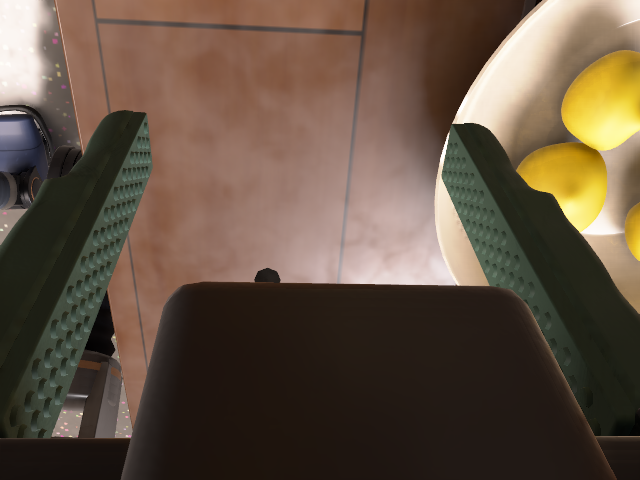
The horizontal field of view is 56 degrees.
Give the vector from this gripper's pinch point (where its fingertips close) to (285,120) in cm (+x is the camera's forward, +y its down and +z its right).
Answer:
(18.4, -4.3, -1.5)

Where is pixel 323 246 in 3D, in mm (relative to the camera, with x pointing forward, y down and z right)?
(403, 4, 2)

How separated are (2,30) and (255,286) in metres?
1.212

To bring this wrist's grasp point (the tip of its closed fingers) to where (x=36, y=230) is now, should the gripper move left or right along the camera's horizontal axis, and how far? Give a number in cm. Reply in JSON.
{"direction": "left", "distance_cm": 4.6}

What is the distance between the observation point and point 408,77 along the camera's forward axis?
33.9 cm

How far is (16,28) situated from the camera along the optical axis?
1.062 meters

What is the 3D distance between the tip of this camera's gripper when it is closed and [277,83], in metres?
0.182

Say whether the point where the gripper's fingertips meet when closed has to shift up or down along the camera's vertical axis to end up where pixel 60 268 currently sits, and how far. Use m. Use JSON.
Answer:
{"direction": "down", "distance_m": 0.031}

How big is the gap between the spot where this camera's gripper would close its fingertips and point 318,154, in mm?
199

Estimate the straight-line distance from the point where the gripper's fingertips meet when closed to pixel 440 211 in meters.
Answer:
0.176

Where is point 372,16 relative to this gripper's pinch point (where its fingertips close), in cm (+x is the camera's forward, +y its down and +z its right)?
(15.2, -9.2, 3.3)

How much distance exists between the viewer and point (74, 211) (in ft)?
0.380

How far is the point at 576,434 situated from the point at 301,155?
0.331m

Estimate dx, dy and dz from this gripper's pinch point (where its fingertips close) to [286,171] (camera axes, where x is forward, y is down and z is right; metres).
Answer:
(0.203, -0.016, -0.015)

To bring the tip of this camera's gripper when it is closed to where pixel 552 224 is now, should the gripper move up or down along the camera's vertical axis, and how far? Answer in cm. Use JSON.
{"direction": "down", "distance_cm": 2.3}

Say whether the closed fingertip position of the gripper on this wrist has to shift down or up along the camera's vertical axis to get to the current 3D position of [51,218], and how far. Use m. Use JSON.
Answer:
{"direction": "down", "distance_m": 0.022}

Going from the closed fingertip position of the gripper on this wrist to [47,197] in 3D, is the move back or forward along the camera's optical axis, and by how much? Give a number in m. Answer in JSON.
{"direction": "back", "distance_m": 0.047}

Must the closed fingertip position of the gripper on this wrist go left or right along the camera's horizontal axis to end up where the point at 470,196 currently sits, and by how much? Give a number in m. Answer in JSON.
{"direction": "right", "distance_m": 0.042}

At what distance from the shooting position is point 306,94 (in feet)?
1.121

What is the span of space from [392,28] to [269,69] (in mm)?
70
